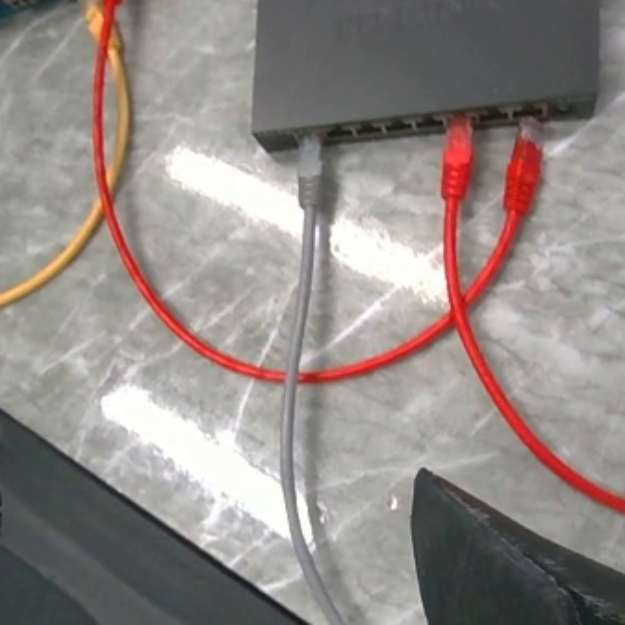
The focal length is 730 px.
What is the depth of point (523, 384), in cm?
33.5
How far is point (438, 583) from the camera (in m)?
0.129
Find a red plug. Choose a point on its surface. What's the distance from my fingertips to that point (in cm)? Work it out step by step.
Where the fingertips would meet: pixel (201, 489), depth: about 14.9 cm
Red plug: pixel (523, 171), depth: about 32.9 cm
Ahead = object depth - fingertip depth = 32.9 - 14.9 = 18.0 cm
Right of the fingertips: about 14.0 cm
Down from the fingertips: about -12.2 cm
Distance = sqrt(ahead^2 + right^2 + down^2) = sqrt(18.0^2 + 14.0^2 + (-12.2)^2) = 25.9 cm
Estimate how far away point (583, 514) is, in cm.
32.2
